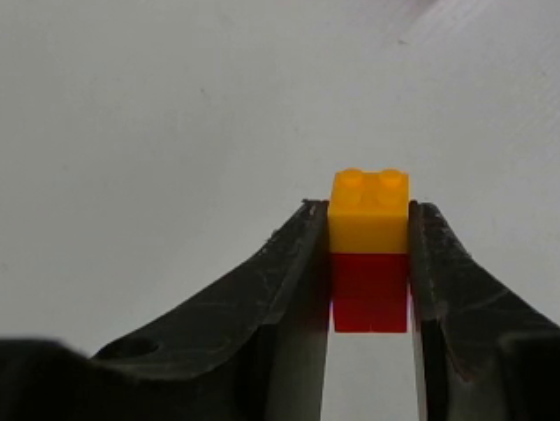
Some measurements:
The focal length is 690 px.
Tell me if point (377, 117) is nearer to the camera than 10 cm. True or false?
Answer:
false
Let me know the depth of point (14, 134).
Answer:
about 34.5 cm
Point (342, 208) is it farther from camera than point (534, 189)? True or false?
Answer:
false
Is point (81, 80) out past 24 cm from the camera? True or false?
Answer:
true
How much distance separates the camera from point (235, 344)?
Answer:
about 7.8 cm
From the camera's point of view, is point (296, 57) more than 10 cm away? True or false?
Answer:
true
